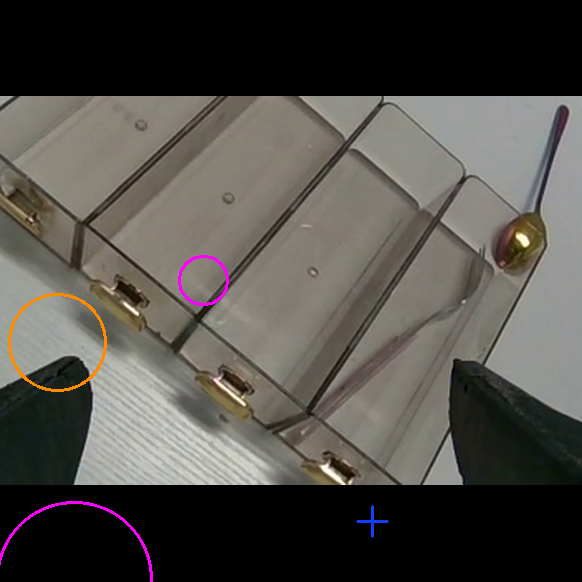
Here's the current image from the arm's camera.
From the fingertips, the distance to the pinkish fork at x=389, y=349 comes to 320 millimetres.
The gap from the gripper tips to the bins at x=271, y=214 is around 323 millimetres.
